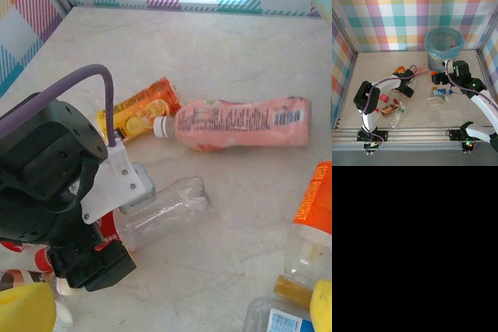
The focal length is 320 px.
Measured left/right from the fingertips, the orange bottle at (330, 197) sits 6.0 in right.
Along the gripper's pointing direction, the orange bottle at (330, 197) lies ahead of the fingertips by 8.3 in.
